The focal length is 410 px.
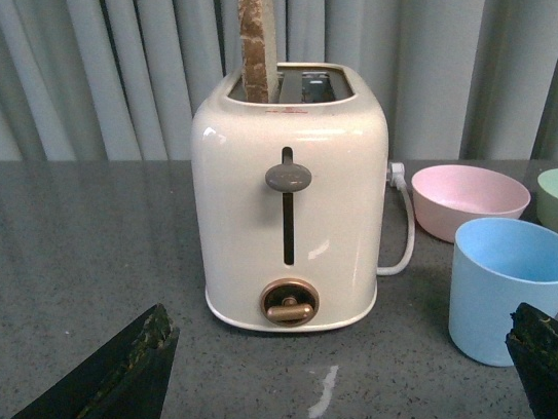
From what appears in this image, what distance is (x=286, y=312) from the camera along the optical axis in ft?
0.85

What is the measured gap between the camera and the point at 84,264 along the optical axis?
0.40 m

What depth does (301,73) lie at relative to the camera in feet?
1.29

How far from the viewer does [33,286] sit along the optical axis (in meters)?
0.37

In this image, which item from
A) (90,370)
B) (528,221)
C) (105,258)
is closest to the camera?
(90,370)

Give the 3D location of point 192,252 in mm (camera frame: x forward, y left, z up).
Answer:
(409, 85, -42)

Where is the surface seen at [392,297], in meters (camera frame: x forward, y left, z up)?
(0.337, -0.095, -0.074)

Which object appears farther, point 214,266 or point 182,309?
point 182,309

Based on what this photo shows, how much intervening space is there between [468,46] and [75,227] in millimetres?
532

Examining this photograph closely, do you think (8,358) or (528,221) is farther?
(528,221)

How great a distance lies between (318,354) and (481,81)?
0.50 m

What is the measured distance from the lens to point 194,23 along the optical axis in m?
0.53

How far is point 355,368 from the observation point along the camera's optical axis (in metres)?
0.27

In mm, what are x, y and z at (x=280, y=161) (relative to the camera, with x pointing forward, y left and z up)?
(229, -1, 26)

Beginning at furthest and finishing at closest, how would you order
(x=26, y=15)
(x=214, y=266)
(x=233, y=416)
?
(x=26, y=15) → (x=214, y=266) → (x=233, y=416)

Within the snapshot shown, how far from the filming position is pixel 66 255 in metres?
0.41

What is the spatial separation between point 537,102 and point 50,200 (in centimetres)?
67.0

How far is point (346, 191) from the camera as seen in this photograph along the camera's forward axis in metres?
0.24

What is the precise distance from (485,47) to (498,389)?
485 mm

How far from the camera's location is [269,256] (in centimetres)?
25.5

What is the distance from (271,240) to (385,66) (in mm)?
438

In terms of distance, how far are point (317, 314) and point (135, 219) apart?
0.905 ft

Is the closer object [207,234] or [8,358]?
[207,234]
